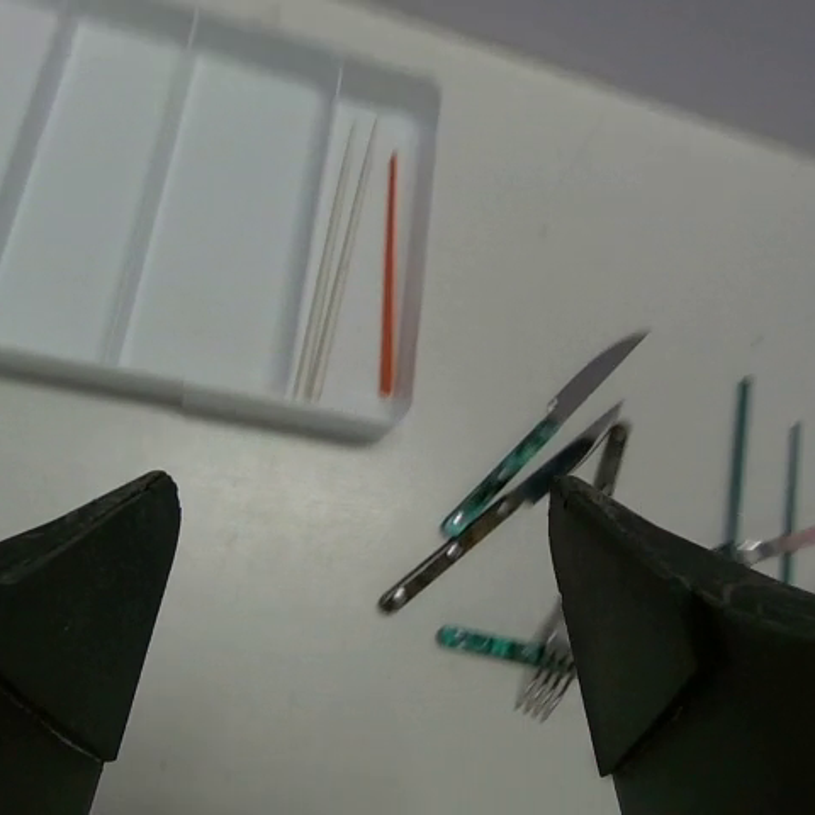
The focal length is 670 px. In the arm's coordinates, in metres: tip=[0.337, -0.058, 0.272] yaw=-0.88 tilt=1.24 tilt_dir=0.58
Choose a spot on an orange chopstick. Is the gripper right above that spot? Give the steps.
Orange chopstick: pixel (391, 270)
Going straight down, the gripper lands at: (236, 585)
Gap right in the image ≈ 0.089 m
Gap up in the image ≈ 0.218 m
Image right, in the arm's axes = (cos(yaw), sin(yaw)) = (cos(-0.88), sin(-0.88)) = (0.637, -0.771)
Image up, in the arm's axes = (-sin(yaw), cos(yaw)) = (0.771, 0.637)
Move = gap right × image right + gap up × image up = 0.089 × (0.637, -0.771) + 0.218 × (0.771, 0.637) = (0.225, 0.070) m
Goal = tip + move = (0.337, -0.058) + (0.225, 0.070) = (0.562, 0.012) m
Distance to move = √(0.225² + 0.070²) = 0.236 m
Lined up (within 0.02 m)? 0.236 ≥ 0.02, so no
